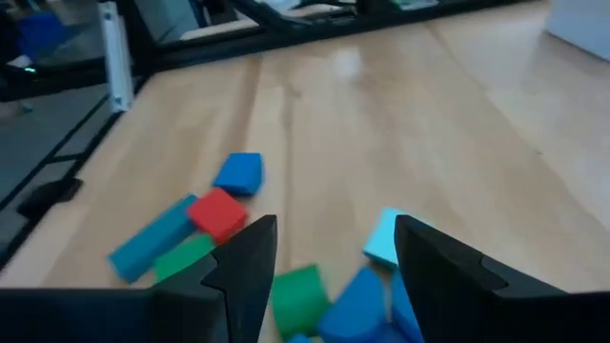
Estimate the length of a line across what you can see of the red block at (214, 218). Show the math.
Real size ≈ 3.2 cm
Edge pixels: (200, 230), (236, 200)
Size in pixels = √((236 - 200)² + (230 - 200)²) = 47 px
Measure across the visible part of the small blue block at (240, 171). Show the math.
Real size ≈ 3.5 cm
Edge pixels: (223, 163), (261, 182)
Size in pixels = √((261 - 223)² + (182 - 163)²) = 42 px
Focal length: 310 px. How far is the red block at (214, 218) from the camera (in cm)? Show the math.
Distance from the camera = focal length × real size / size in pixels = 310 × 3.2 / 47 = 21.1 cm
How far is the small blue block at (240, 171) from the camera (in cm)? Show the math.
Distance from the camera = focal length × real size / size in pixels = 310 × 3.5 / 42 = 25.8 cm
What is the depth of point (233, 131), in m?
0.327
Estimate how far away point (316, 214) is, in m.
0.227
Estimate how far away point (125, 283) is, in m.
0.213
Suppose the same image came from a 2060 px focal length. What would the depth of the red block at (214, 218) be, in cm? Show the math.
Distance from the camera = focal length × real size / size in pixels = 2060 × 3.2 / 47 = 140.3 cm
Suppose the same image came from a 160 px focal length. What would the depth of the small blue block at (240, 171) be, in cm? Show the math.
Distance from the camera = focal length × real size / size in pixels = 160 × 3.5 / 42 = 13.3 cm
